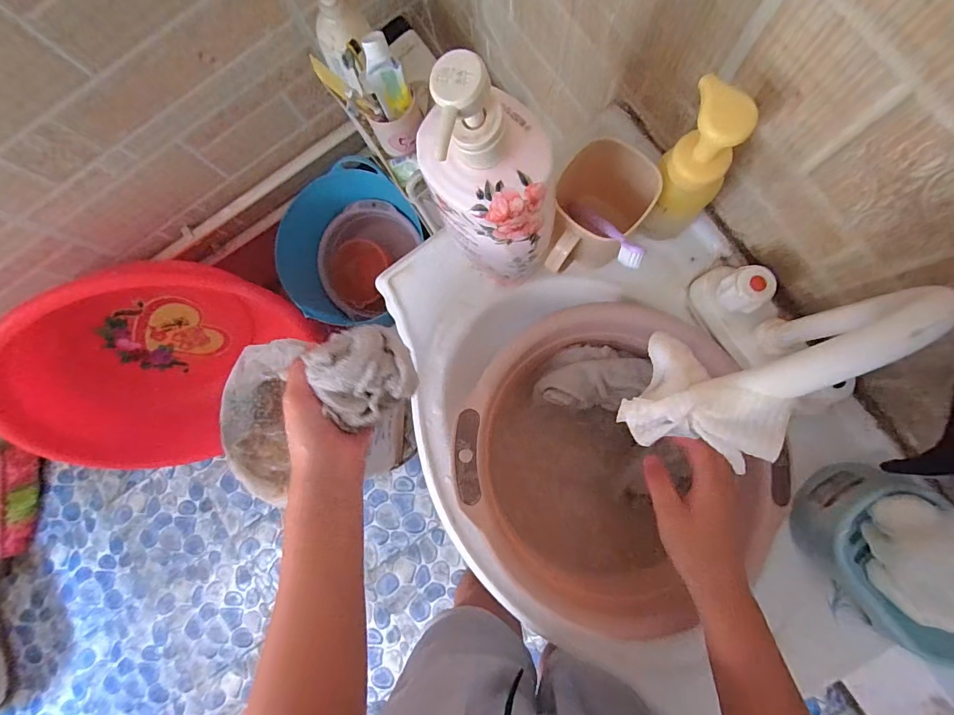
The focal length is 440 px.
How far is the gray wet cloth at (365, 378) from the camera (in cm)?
34.6
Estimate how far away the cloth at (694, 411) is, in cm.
23.7
